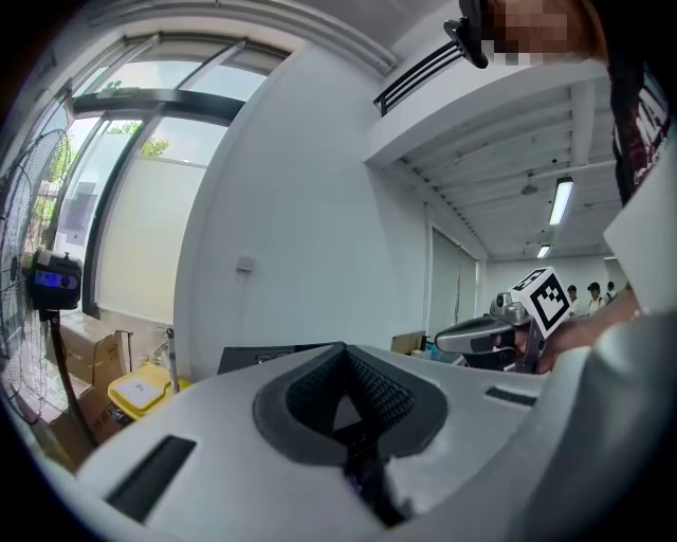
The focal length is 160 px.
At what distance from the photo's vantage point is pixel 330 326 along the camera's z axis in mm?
1127

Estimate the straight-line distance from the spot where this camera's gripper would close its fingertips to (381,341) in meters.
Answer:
1.505

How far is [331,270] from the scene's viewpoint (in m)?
1.150

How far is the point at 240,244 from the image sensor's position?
32.68 inches

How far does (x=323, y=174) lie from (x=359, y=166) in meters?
0.432

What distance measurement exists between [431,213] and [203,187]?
2569 millimetres

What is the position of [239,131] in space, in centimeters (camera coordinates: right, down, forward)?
(-69.1, -93.5, 78.5)

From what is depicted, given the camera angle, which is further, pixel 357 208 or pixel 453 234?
pixel 453 234

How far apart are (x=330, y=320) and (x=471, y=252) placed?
4.390 meters

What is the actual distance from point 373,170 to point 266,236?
4.072 ft

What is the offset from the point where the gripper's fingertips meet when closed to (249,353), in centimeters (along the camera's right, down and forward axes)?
(-38.8, 30.0, 45.7)

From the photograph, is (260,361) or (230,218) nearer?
(260,361)

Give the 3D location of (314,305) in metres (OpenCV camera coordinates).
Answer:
(-0.177, 0.255, 1.068)

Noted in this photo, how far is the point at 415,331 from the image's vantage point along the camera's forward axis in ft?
5.720

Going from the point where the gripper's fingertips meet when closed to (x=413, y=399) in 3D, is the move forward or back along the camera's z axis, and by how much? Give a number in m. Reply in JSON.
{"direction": "back", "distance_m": 0.058}

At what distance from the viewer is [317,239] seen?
43.30 inches

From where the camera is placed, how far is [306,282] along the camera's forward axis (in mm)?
1041

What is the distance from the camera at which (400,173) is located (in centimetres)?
158.8

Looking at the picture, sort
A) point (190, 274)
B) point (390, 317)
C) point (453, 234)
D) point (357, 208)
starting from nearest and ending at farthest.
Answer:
point (190, 274) → point (357, 208) → point (390, 317) → point (453, 234)

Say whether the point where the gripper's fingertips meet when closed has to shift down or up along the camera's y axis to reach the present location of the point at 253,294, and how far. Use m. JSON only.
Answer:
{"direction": "down", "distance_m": 0.102}

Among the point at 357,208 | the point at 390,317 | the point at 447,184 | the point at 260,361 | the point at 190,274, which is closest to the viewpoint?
the point at 260,361

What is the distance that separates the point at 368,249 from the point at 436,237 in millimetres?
1752

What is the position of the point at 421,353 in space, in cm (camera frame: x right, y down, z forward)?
(89.6, 94.2, 154.2)

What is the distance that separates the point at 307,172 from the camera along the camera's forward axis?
3.483 feet

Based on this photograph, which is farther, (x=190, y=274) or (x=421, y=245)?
(x=421, y=245)

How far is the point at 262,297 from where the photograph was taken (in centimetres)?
88.6

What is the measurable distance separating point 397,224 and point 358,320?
1.046 metres
